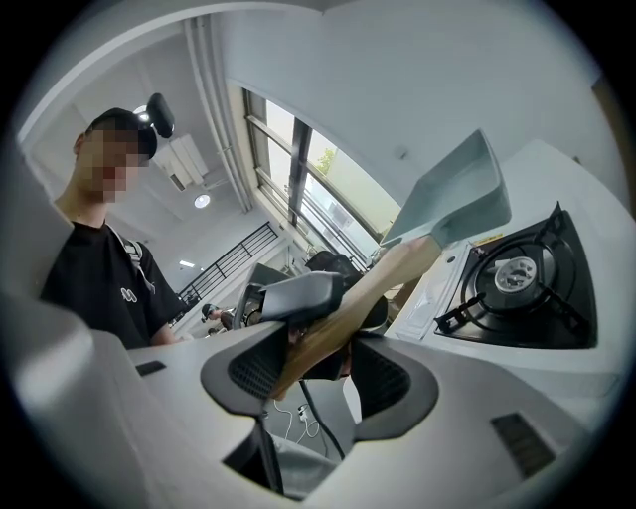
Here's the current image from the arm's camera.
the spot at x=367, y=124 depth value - 1.00 m
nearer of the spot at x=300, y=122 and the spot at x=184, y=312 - The spot at x=300, y=122
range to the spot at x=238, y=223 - 5.69 m
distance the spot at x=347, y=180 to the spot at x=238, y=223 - 5.22 m
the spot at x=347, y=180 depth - 2.00 m
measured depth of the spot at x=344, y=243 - 3.18 m
